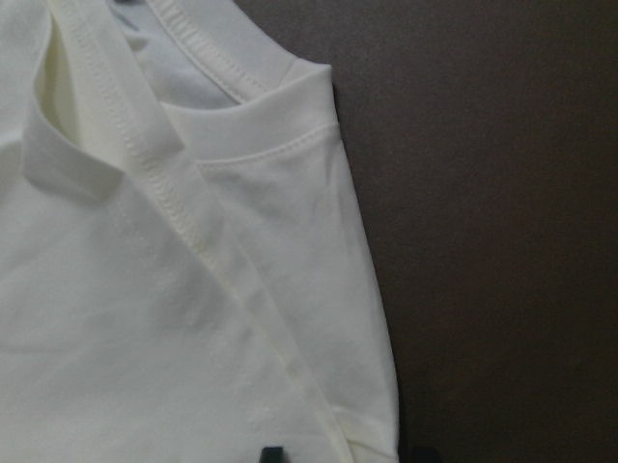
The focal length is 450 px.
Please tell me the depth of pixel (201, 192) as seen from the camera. Roughly 16.7 centimetres
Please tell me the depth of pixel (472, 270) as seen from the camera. Roughly 15.2 centimetres
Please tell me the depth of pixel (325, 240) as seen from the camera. Roughly 15.9 centimetres
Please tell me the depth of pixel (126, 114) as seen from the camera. Roughly 17.5 centimetres
